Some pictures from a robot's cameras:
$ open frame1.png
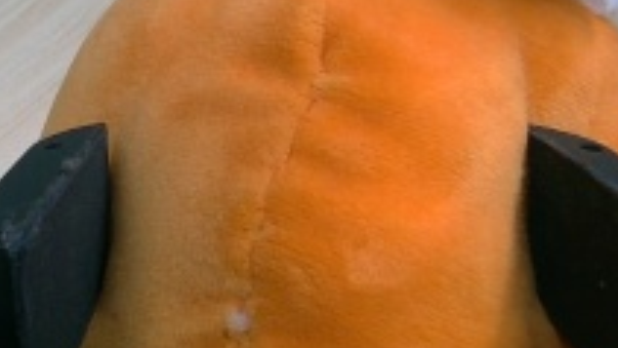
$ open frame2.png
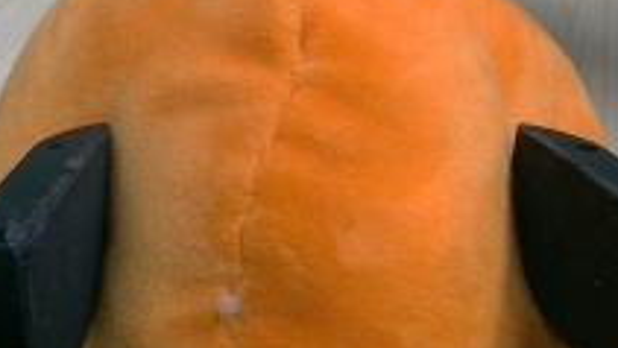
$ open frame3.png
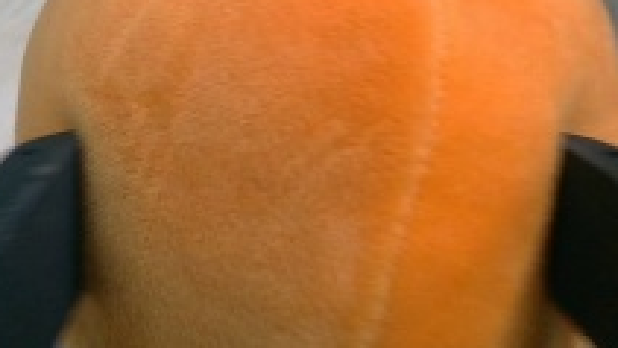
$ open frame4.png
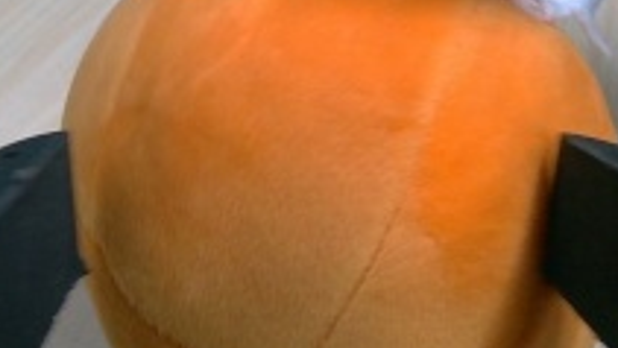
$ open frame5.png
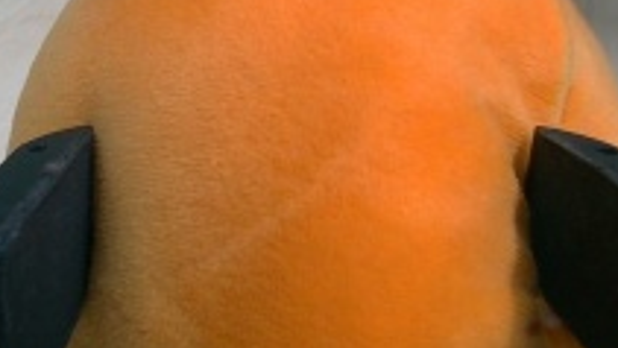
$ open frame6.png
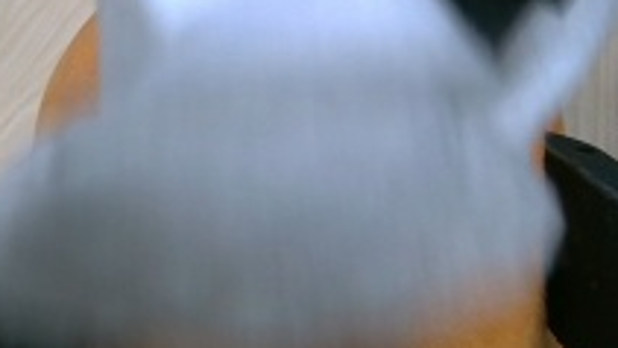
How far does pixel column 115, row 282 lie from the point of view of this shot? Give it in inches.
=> Close to 2.0 inches.
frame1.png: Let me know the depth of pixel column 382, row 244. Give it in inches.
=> Roughly 3.1 inches.
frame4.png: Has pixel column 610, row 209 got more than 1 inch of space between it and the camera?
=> yep
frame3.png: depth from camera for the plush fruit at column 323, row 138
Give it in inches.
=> Roughly 3.1 inches.
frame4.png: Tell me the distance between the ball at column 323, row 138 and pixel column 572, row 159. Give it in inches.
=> It comes to 1.4 inches.
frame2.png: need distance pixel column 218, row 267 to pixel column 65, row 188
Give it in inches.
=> That's roughly 0.8 inches.
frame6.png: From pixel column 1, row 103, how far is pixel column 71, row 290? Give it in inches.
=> It's about 8.1 inches.
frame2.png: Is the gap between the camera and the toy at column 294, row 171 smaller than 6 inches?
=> yep
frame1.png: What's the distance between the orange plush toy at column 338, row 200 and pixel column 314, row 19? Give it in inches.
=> That's roughly 1.0 inches.
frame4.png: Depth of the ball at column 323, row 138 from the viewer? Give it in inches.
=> Maybe 3.3 inches.
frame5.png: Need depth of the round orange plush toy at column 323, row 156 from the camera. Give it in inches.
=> I'd say 3.3 inches.
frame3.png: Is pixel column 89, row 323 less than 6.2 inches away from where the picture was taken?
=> yep
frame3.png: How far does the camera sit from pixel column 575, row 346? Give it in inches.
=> Maybe 3.9 inches.
